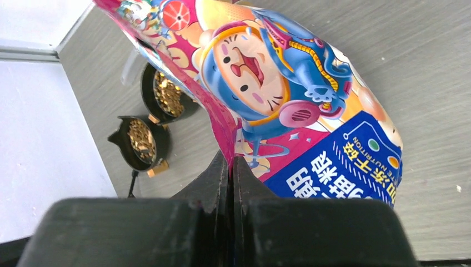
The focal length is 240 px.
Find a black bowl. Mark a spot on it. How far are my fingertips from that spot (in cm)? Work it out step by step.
Where the fingertips would meet: pixel (231, 161), depth ≈ 14.9 cm
Black bowl: pixel (118, 138), depth ≈ 55.4 cm
Forward = object depth - fingertip depth = 55.4 - 14.9 = 40.5 cm
Right of the fingertips ≈ -27.1 cm
Down from the fingertips ≈ -0.7 cm
Total distance = √(forward² + right² + down²) = √(40.5² + (-27.1)² + (-0.7)²) = 48.7 cm
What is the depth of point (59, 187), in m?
0.66
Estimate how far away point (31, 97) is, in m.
0.67
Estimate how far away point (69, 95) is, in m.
0.73
